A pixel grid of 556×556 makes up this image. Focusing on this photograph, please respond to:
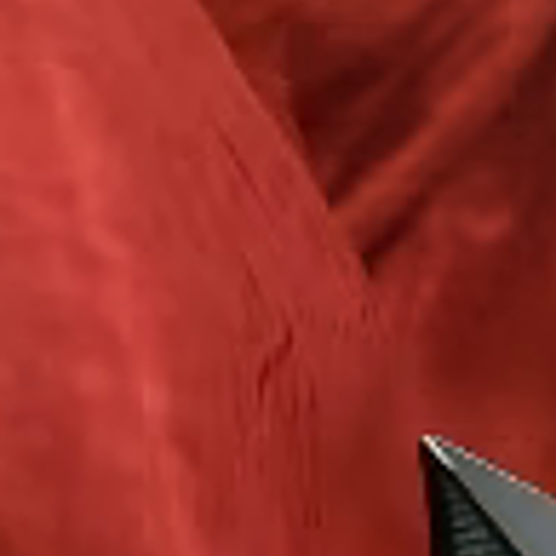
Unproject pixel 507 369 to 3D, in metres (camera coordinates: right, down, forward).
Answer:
(0.069, 0.028, 0.409)

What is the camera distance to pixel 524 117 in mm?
450

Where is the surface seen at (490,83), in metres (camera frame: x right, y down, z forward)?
(0.071, -0.066, 0.454)

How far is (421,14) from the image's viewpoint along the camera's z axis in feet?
1.535

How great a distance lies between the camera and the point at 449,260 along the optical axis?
43.3cm

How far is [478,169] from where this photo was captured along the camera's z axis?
44.5 centimetres

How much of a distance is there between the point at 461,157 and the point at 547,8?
64 mm

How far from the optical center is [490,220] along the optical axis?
43.6 cm

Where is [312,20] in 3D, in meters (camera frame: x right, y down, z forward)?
(0.012, -0.090, 0.464)

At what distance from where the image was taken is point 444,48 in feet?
1.517

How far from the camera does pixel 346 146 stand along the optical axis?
453 mm

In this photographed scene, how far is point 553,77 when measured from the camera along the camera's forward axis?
1.490 feet

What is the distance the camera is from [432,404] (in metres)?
0.410
